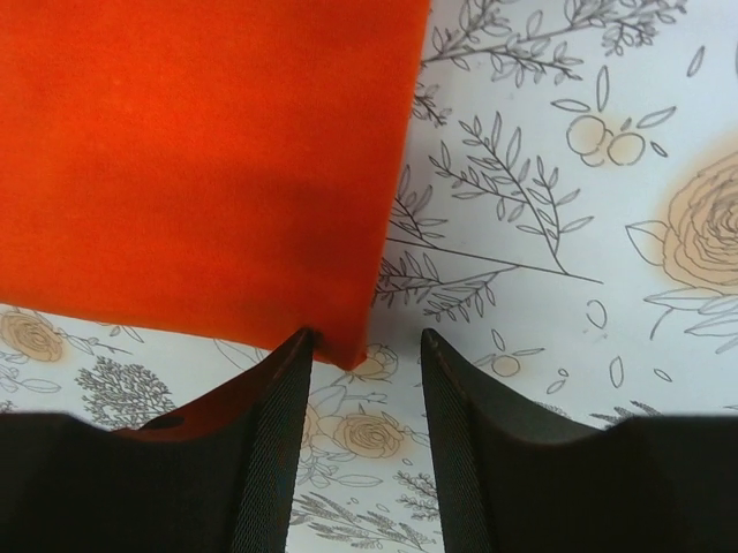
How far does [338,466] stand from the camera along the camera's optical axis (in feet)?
0.642

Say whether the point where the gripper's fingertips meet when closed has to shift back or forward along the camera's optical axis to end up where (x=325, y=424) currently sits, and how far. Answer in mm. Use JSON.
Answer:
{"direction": "forward", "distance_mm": 34}

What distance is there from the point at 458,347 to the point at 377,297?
0.032 meters

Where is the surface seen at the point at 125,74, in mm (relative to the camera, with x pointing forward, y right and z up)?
(112, -61, 52)

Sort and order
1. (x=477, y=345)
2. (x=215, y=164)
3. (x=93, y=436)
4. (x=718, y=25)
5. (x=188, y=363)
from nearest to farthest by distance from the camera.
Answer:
(x=93, y=436), (x=718, y=25), (x=215, y=164), (x=477, y=345), (x=188, y=363)

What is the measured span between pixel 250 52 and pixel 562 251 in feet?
0.316

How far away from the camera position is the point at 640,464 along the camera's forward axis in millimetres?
33

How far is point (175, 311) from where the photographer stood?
0.149 m

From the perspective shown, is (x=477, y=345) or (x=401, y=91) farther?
(x=477, y=345)

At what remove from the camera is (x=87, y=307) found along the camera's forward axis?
152mm

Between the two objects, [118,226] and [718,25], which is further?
[118,226]

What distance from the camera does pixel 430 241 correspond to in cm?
13.3

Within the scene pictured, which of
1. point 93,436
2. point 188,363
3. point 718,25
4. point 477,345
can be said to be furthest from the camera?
point 188,363

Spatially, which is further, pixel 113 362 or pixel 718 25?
pixel 113 362

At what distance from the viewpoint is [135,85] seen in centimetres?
11.3

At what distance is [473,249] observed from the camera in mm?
132

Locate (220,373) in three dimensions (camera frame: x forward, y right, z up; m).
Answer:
(0.178, -0.059, -0.036)

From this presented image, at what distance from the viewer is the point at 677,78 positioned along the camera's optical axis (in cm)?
10.1

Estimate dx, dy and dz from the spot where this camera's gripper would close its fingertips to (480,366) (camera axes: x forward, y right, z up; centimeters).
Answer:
(0.5, 3.9, -1.0)

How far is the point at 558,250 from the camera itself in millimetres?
127

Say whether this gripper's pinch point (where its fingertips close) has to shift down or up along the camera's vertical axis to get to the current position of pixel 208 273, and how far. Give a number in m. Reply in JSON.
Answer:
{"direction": "up", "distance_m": 0.022}

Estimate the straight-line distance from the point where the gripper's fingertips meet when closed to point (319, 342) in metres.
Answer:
0.015

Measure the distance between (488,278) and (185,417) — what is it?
0.303 feet

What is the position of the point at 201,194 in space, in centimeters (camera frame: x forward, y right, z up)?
(12.7, -4.7, 2.5)

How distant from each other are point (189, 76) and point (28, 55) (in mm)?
43

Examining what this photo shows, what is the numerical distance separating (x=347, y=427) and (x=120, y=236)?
0.108 metres

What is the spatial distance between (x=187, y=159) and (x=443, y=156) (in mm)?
69
